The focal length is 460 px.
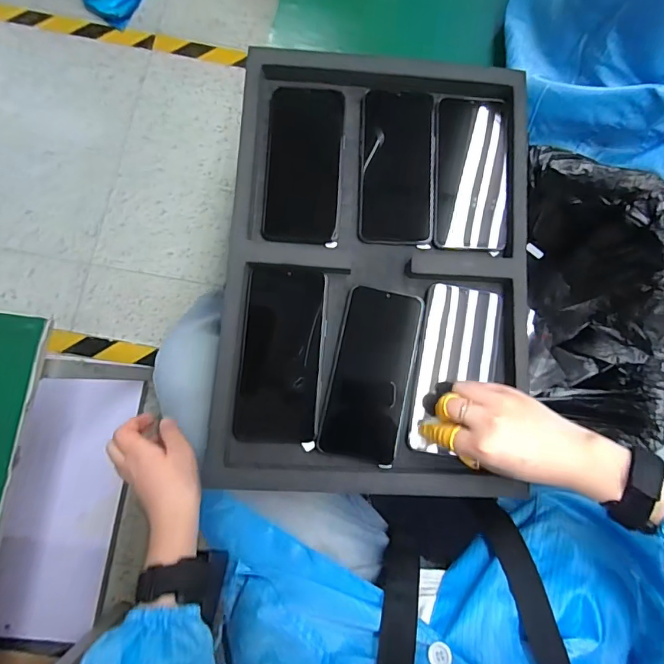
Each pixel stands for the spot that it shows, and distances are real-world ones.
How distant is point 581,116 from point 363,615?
1.822 feet

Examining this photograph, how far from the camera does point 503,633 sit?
39.2 cm

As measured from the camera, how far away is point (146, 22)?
1.165 meters

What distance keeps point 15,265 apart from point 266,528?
92.8 centimetres

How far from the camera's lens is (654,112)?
42.0 centimetres

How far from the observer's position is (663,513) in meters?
0.305

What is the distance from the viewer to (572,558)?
430mm

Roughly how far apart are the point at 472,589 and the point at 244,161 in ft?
1.499

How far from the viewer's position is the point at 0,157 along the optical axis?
114.6 centimetres

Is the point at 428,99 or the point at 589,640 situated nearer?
the point at 589,640

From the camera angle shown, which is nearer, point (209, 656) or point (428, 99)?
point (209, 656)

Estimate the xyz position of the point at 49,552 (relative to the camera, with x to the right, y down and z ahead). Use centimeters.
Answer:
(-50.0, 39.4, 93.3)

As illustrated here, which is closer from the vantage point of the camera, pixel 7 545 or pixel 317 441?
pixel 317 441

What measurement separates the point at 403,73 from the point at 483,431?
0.380m

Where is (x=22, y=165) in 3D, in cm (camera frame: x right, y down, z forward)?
(-69.6, -38.8, 113.0)

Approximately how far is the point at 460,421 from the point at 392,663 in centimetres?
20.5

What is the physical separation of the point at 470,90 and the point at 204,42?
3.133ft

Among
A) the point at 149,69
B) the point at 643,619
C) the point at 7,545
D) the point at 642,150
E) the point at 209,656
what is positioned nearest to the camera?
the point at 209,656

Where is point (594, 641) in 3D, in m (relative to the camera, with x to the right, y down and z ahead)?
(0.230, 0.267, 0.390)

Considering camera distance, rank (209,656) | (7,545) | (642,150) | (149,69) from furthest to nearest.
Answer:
(149,69), (7,545), (642,150), (209,656)

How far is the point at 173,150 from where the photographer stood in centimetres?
113.7

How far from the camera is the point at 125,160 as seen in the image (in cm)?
110.0

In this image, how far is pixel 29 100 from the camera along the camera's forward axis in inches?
45.47
